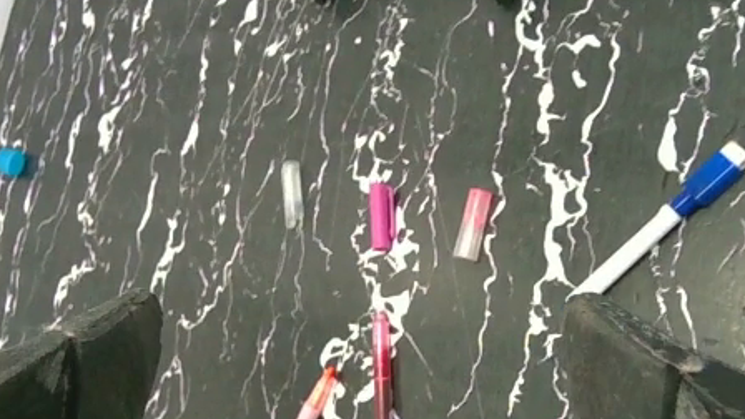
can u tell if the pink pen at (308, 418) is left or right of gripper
Left

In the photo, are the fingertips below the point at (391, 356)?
Nope

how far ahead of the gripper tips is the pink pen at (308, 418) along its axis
Around 10.6 centimetres

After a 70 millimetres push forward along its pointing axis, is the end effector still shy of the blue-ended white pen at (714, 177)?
Yep

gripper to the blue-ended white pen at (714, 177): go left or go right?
Right

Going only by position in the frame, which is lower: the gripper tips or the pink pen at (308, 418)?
The pink pen at (308, 418)

